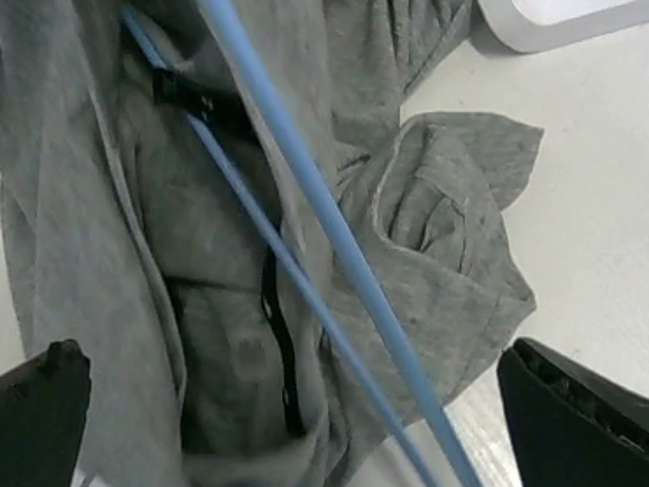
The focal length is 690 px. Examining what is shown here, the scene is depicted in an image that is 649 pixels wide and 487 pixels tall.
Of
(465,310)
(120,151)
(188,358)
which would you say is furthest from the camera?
(465,310)

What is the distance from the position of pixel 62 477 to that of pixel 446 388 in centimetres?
16.4

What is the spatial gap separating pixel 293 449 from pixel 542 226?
0.138 m

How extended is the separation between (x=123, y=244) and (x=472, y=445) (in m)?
0.151

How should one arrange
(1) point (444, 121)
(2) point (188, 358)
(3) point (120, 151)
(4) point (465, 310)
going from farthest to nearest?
(1) point (444, 121)
(4) point (465, 310)
(2) point (188, 358)
(3) point (120, 151)

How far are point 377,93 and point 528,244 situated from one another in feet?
0.290

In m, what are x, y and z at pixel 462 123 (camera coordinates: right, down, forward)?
(0.056, -0.049, 0.286)

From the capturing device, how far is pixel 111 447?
0.728 feet

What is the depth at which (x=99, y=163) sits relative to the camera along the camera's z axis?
198mm

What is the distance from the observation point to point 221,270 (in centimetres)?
22.8

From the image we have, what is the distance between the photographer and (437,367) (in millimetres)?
256

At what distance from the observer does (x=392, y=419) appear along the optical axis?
0.250 m

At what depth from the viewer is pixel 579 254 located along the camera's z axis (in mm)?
283

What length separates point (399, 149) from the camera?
0.273 meters

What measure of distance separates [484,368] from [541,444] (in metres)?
0.146

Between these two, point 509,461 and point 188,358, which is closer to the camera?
point 188,358

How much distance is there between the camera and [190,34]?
200 millimetres

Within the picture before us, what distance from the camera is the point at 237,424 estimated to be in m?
0.233

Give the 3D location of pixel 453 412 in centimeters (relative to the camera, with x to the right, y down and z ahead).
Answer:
(5.0, 6.5, 26.7)

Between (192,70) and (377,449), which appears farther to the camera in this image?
(377,449)

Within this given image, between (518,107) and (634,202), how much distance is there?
0.063 m

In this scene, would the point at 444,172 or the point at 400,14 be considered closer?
the point at 444,172

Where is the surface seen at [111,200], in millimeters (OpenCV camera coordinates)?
(-62, -13, 200)
